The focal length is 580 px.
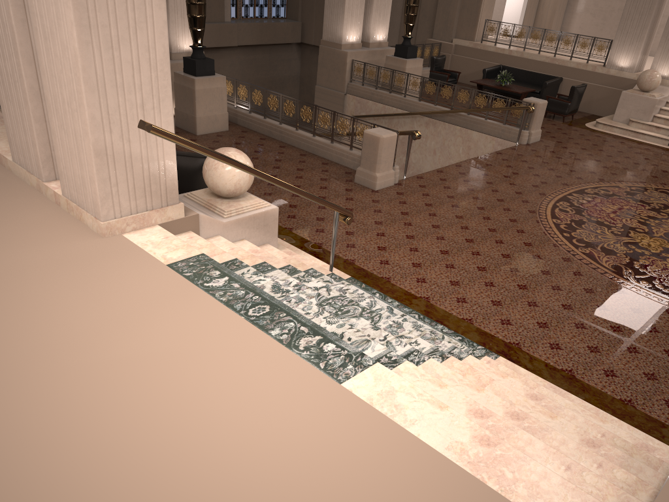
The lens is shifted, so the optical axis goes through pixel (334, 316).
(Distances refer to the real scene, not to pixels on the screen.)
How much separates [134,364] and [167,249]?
1.46 metres

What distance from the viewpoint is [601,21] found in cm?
1926

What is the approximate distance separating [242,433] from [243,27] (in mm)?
19499

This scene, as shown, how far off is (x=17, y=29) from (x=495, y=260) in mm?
5355

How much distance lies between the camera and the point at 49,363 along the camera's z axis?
321cm

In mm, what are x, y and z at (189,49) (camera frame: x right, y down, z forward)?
(-2844, -5260, 11314)

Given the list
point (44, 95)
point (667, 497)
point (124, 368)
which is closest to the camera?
point (667, 497)

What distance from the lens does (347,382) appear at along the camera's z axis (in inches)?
130

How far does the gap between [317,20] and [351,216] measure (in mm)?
17801

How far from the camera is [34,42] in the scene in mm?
4568

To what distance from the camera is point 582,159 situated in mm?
11177

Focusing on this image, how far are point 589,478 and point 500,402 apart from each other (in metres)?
0.78

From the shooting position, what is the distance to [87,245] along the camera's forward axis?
4427 mm

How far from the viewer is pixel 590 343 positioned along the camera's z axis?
5650 mm

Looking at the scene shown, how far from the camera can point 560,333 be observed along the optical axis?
5757 mm

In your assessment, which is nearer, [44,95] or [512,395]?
[512,395]

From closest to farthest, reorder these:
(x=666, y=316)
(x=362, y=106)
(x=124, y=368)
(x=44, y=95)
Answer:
1. (x=124, y=368)
2. (x=44, y=95)
3. (x=666, y=316)
4. (x=362, y=106)

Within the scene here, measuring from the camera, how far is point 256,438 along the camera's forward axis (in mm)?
2858

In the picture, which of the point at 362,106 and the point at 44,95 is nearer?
the point at 44,95

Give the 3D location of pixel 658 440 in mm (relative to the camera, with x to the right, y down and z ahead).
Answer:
(2426, 927, 4314)

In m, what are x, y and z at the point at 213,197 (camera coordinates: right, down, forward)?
(-1.20, -1.20, 5.74)

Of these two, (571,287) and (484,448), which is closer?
(484,448)

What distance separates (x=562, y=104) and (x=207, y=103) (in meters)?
8.45
